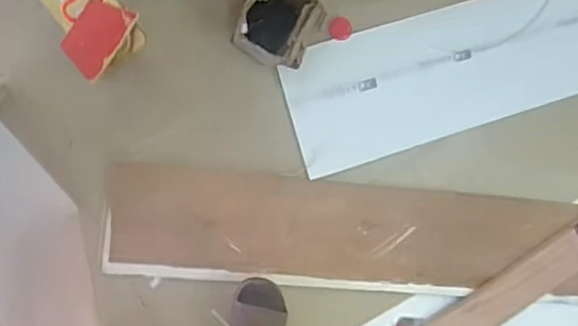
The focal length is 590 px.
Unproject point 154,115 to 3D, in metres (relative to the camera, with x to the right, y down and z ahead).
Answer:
(-0.252, -0.088, 1.065)

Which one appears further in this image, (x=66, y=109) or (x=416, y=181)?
(x=416, y=181)

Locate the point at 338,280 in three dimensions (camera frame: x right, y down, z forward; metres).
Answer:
(0.087, 0.221, 1.182)

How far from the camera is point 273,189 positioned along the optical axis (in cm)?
113.0

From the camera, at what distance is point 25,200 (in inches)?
37.21

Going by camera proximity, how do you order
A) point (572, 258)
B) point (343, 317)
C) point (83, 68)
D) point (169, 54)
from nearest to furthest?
point (83, 68) → point (169, 54) → point (343, 317) → point (572, 258)

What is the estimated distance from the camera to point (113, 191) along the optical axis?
1.059 meters

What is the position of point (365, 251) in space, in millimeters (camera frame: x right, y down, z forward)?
(140, 169, 1208)

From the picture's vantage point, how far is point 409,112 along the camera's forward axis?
1210 millimetres

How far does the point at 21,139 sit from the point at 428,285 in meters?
0.820

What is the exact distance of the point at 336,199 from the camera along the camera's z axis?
3.853ft

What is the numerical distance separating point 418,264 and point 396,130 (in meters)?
0.266

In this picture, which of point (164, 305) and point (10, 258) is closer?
point (10, 258)

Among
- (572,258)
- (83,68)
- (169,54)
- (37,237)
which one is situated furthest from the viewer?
(572,258)

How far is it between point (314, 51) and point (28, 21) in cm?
53.3

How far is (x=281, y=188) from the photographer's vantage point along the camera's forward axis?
1134 millimetres

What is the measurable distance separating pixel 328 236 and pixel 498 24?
0.543 m

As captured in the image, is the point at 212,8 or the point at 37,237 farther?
the point at 212,8

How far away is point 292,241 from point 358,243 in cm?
13.5

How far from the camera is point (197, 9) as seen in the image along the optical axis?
1040 mm

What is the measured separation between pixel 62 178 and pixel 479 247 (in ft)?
2.675

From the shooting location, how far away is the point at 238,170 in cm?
110.7

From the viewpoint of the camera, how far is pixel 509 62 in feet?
4.110
